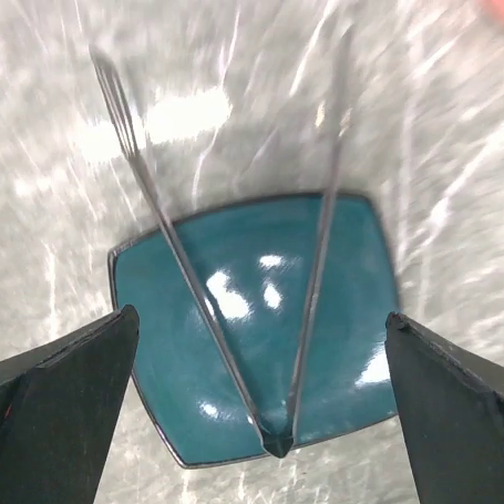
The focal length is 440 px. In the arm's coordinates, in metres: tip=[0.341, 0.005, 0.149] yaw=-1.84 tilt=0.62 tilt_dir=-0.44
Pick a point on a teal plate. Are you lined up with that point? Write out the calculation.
Teal plate: pixel (250, 249)
Spot straight below the gripper: (245, 241)
Gap right in the picture: about 0.004 m
Gap up in the picture: about -0.006 m
Picture right, in the arm's axes = (cos(yaw), sin(yaw)) = (cos(-1.84), sin(-1.84)) = (-0.266, -0.964)
Picture up, in the arm's axes = (-sin(yaw), cos(yaw)) = (0.964, -0.266)
Move = gap right * picture right + gap up * picture up = 0.004 * (-0.266, -0.964) + (-0.006) * (0.964, -0.266) = (-0.007, -0.002) m
New position = tip + move = (0.341, 0.005) + (-0.007, -0.002) = (0.334, 0.003) m
Length of the move = sqrt((-0.007)^2 + (-0.002)^2) = 0.007 m
Lined up (within 0.02 m)? 0.007 < 0.02, so yes
